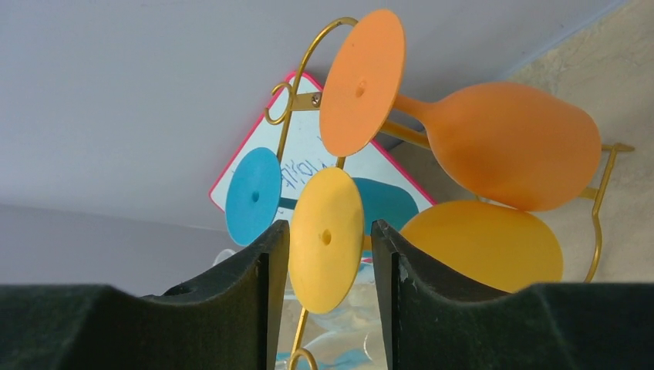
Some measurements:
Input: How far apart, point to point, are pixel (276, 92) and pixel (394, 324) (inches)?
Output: 16.5 inches.
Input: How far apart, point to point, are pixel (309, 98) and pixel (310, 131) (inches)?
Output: 9.9 inches.
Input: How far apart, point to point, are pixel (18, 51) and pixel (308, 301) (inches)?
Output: 17.3 inches.
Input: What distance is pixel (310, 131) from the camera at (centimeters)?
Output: 47.1 centimeters.
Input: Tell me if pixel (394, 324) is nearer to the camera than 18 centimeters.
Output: Yep.
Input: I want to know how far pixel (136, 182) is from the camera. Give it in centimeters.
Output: 70.9 centimeters.
